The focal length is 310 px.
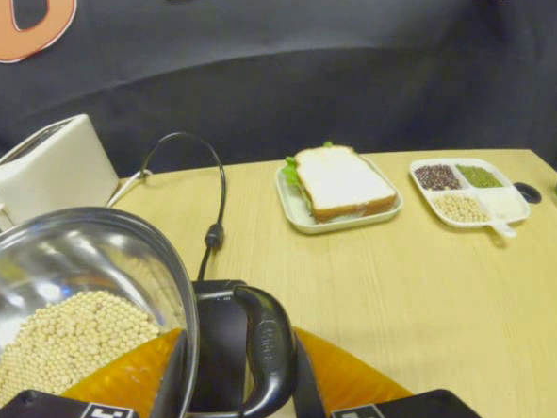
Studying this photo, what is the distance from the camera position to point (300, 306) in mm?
277

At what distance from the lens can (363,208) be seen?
350 millimetres

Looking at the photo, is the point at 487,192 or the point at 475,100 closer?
the point at 487,192

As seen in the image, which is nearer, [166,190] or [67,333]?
[67,333]

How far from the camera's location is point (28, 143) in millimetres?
345

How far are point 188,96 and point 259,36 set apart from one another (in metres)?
0.200

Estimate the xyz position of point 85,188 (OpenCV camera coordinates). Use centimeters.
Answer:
(-29.2, -3.8, 39.6)

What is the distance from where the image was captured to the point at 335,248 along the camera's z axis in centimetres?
33.7

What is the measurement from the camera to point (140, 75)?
20.26 inches

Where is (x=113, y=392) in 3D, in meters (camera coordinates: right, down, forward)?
(-0.053, 0.071, 0.074)

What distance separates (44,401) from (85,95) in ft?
2.202

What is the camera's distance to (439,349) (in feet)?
0.701

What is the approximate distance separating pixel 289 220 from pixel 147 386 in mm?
293

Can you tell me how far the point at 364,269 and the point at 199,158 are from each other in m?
0.467

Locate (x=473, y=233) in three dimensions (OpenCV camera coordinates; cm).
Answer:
(24.6, 3.2, 32.2)

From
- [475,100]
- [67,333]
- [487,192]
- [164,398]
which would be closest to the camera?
[164,398]

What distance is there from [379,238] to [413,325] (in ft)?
0.418

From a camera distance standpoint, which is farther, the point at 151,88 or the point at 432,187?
the point at 151,88

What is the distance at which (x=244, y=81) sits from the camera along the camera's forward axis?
54.5 centimetres

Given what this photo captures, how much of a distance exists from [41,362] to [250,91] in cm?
58.3

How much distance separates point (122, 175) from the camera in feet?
2.090

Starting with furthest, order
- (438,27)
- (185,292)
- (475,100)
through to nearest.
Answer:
(475,100)
(438,27)
(185,292)

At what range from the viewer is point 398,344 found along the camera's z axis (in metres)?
0.227
